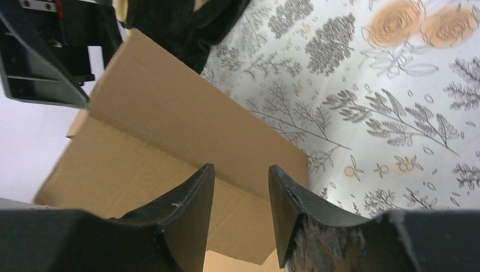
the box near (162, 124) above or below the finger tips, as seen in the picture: above
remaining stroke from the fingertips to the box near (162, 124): 2.0 centimetres
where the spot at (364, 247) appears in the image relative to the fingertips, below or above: below
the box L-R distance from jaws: 4.7 centimetres to the left
